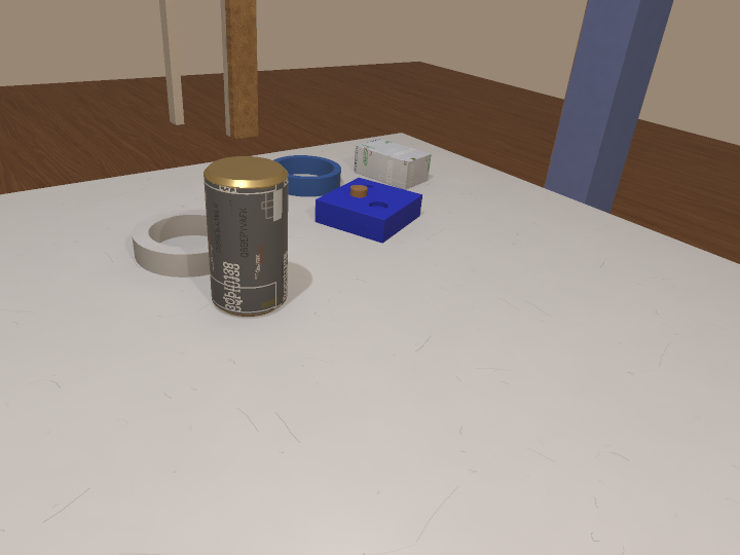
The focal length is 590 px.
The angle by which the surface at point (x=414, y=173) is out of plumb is 0°.
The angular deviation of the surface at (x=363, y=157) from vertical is 0°.
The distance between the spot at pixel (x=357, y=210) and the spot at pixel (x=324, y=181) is 12 centimeters.
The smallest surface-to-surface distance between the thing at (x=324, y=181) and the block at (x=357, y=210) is 3 centimeters.
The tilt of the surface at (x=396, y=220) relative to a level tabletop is 89°.
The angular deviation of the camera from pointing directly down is 61°.
